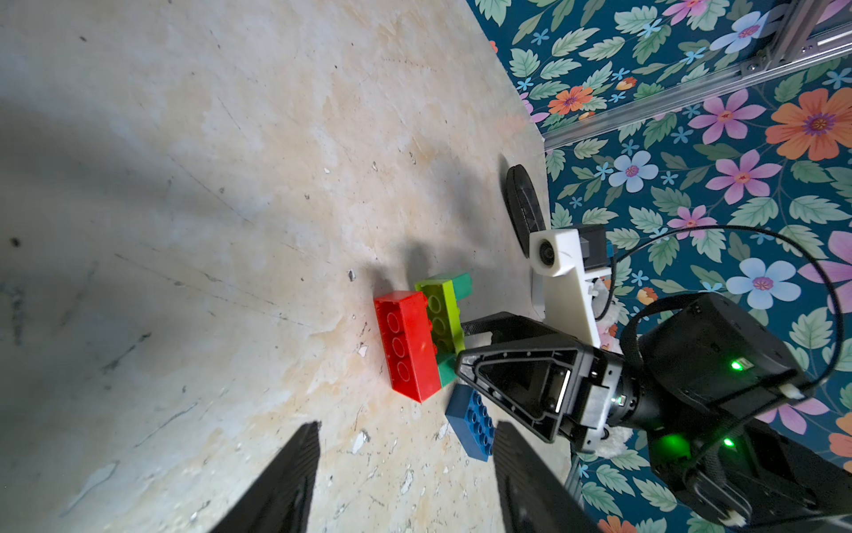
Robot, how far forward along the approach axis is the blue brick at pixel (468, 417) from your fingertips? 0.111 metres.
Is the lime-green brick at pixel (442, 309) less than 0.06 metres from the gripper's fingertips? No.
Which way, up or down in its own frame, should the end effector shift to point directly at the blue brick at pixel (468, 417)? Down.
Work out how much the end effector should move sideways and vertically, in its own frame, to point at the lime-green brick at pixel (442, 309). 0.021 metres to the right; 0.032 metres down.
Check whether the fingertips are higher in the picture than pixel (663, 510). Yes.
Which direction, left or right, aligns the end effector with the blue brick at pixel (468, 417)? Right.
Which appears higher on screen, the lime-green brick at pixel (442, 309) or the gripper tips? The lime-green brick at pixel (442, 309).
